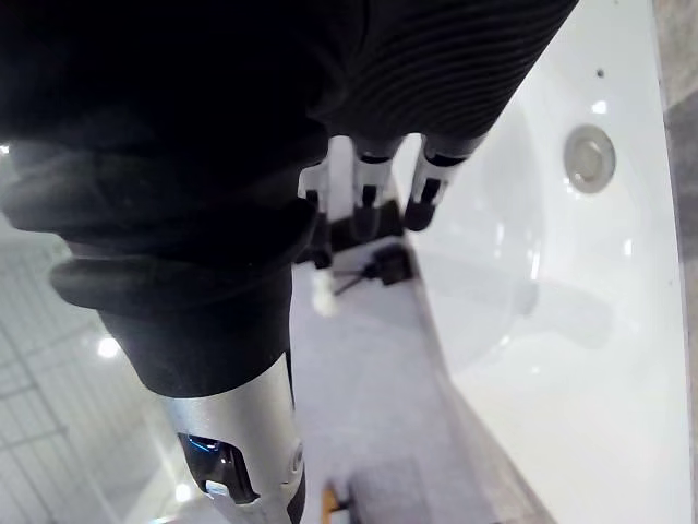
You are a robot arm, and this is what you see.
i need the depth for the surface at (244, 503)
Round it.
Approximately 8 centimeters.
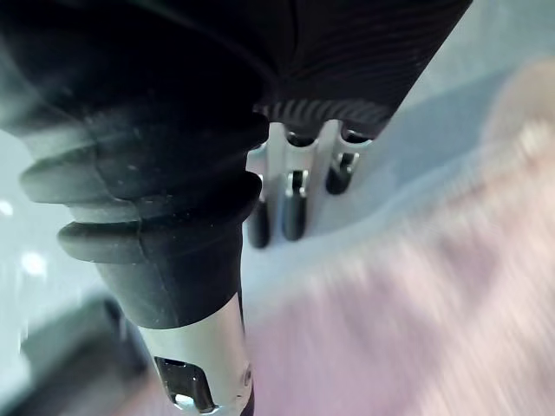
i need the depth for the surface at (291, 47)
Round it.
Approximately 6 centimeters.
